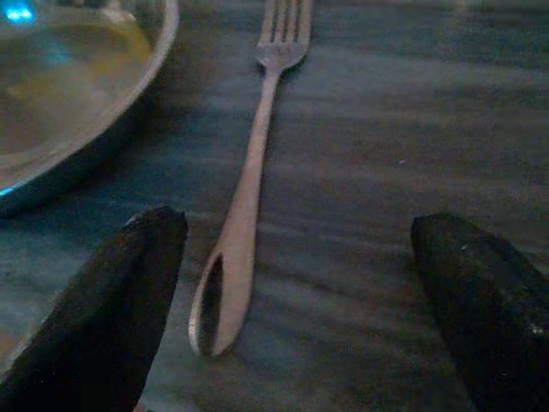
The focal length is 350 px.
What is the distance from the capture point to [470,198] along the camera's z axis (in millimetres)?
107

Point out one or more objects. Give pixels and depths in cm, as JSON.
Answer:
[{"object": "fork", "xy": [248, 189], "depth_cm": 11.4}]

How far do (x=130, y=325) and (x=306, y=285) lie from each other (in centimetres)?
4.9

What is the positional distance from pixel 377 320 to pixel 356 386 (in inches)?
0.67

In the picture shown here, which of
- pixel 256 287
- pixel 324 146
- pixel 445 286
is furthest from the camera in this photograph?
pixel 324 146

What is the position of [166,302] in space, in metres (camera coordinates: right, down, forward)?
(-0.025, 0.024, 0.082)

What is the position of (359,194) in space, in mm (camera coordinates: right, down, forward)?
(28, -2, 111)

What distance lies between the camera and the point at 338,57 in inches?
5.58

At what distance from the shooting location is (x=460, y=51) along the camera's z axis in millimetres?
138

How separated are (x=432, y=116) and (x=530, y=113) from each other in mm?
33

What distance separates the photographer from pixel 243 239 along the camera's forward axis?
0.11 m

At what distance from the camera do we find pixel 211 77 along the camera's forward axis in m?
0.14

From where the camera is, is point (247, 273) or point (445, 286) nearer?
point (445, 286)

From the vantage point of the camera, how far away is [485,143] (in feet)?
0.38

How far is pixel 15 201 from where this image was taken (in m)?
0.11

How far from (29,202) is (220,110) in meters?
0.07

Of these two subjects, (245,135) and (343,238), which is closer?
(343,238)

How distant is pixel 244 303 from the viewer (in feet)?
0.32
